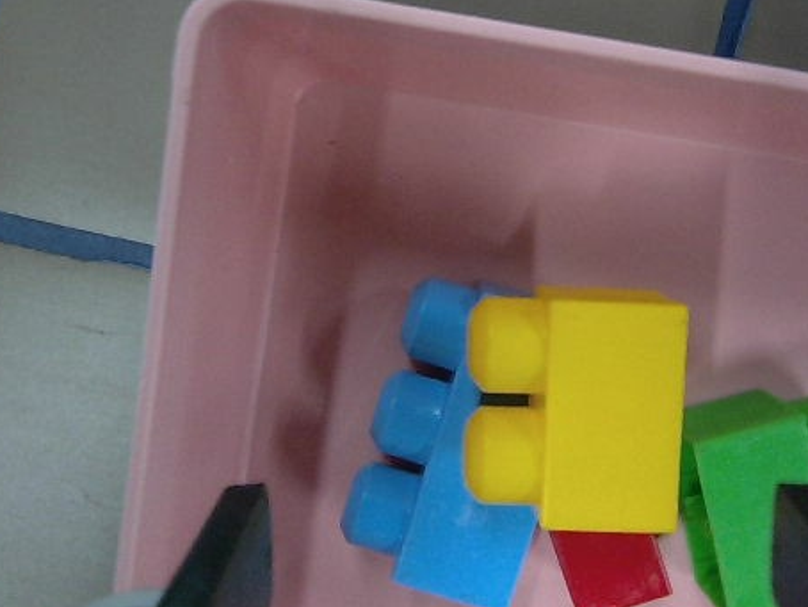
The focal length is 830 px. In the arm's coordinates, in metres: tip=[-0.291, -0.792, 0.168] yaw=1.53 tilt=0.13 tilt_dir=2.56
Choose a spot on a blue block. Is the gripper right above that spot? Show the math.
Blue block: pixel (461, 550)
Going straight down, the gripper lands at: (493, 401)
Gap right in the picture ≈ -0.009 m
Gap up in the picture ≈ -0.056 m
Picture right, in the arm's axes = (cos(yaw), sin(yaw)) = (cos(1.53), sin(1.53)) = (0.041, 0.999)
Picture up, in the arm's axes = (-sin(yaw), cos(yaw)) = (-0.999, 0.041)
Move = gap right × picture right + gap up × picture up = -0.009 × (0.041, 0.999) + (-0.056) × (-0.999, 0.041) = (0.056, -0.011) m
Goal = tip + move = (-0.291, -0.792) + (0.056, -0.011) = (-0.235, -0.803) m
Distance to move = √(0.056² + (-0.011)²) = 0.057 m
Lined up (within 0.02 m)? 0.057 ≥ 0.02, so no
